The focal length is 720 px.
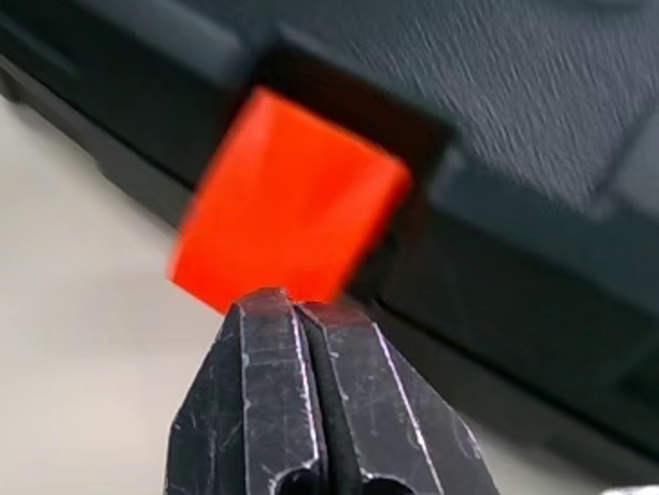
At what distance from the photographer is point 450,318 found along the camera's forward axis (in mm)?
139

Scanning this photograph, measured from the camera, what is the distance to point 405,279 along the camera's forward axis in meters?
0.138

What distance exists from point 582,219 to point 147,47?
0.085 meters

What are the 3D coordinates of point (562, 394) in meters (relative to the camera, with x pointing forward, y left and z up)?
(0.139, -0.044, -0.028)

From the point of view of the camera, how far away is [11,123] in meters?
0.206

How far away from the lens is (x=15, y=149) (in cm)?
20.2

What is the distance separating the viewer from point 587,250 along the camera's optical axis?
0.119 metres

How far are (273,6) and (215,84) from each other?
0.018 meters

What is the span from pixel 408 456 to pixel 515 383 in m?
0.084

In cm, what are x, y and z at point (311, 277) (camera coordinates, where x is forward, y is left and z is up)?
(11.4, 0.3, -0.5)

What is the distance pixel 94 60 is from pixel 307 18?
0.164 ft

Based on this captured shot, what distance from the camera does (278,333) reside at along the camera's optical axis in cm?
8.2

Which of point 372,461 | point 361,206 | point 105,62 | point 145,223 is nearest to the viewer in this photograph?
point 372,461

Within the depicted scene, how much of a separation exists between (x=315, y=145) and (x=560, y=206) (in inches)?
1.60

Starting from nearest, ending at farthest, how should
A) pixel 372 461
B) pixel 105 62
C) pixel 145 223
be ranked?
pixel 372 461, pixel 105 62, pixel 145 223

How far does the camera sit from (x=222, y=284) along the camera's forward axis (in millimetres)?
119

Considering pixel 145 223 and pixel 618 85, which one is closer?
pixel 618 85

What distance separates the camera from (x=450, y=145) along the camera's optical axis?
12.4 centimetres

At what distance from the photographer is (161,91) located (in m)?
0.145

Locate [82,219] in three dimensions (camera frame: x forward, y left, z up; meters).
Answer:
(0.194, 0.070, 0.008)

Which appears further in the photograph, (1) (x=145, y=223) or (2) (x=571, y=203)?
(1) (x=145, y=223)

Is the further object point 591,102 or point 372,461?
point 591,102

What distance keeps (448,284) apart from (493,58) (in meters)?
0.040
